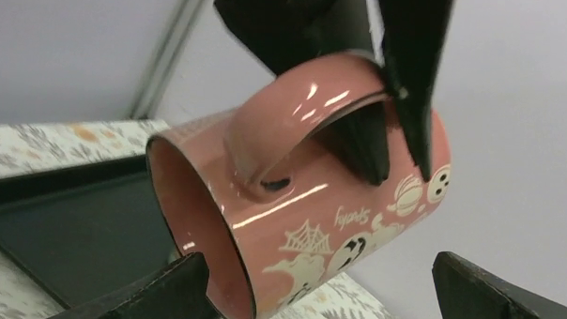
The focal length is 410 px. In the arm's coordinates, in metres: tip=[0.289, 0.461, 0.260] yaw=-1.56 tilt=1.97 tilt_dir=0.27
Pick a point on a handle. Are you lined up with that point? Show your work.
Handle: at (332, 83)
Going straight down, the gripper lands at: (318, 259)
Error right in the picture ≈ -0.029 m (as if seen from straight overhead; perspective puts the point's pixel right of the landing spot)
Error up in the picture ≈ -0.016 m (as if seen from straight overhead; perspective puts the point's pixel above the landing spot)
Picture right, in the arm's axes = (cos(yaw), sin(yaw)) = (cos(-1.56), sin(-1.56)) = (0.011, -1.000)
Picture up, in the arm's axes = (-sin(yaw), cos(yaw)) = (1.000, 0.011)
Move = error right × picture right + error up × picture up = -0.029 × (0.011, -1.000) + (-0.016) × (1.000, 0.011) = (-0.016, 0.029) m
Goal = tip + move = (0.289, 0.461) + (-0.016, 0.029) = (0.273, 0.490) m
Length of the move = √((-0.016)² + 0.029²) = 0.033 m
Lined up (within 0.02 m)? 0.033 ≥ 0.02, so no
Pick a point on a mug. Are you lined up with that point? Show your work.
Mug: at (268, 205)
Going straight down, the gripper lands at: (318, 259)
Error right in the picture ≈ -0.027 m
Error up in the picture ≈ -0.007 m (as if seen from straight overhead; perspective puts the point's pixel above the landing spot)
Picture right, in the arm's axes = (cos(yaw), sin(yaw)) = (cos(-1.56), sin(-1.56)) = (0.011, -1.000)
Picture up, in the arm's axes = (-sin(yaw), cos(yaw)) = (1.000, 0.011)
Move = error right × picture right + error up × picture up = -0.027 × (0.011, -1.000) + (-0.007) × (1.000, 0.011) = (-0.007, 0.027) m
Goal = tip + move = (0.289, 0.461) + (-0.007, 0.027) = (0.282, 0.488) m
Length of the move = √((-0.007)² + 0.027²) = 0.028 m
Lined up (within 0.02 m)? 0.028 ≥ 0.02, so no
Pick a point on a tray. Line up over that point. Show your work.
Tray: at (72, 221)
Going straight down, the gripper lands at: (318, 259)
Error right in the picture ≈ -0.173 m
Error up in the picture ≈ 0.249 m
Picture right, in the arm's axes = (cos(yaw), sin(yaw)) = (cos(-1.56), sin(-1.56)) = (0.011, -1.000)
Picture up, in the arm's axes = (-sin(yaw), cos(yaw)) = (1.000, 0.011)
Move = error right × picture right + error up × picture up = -0.173 × (0.011, -1.000) + 0.249 × (1.000, 0.011) = (0.247, 0.176) m
Goal = tip + move = (0.289, 0.461) + (0.247, 0.176) = (0.536, 0.637) m
Length of the move = √(0.247² + 0.176²) = 0.303 m
Already lined up (within 0.02 m)? 0.303 ≥ 0.02, so no
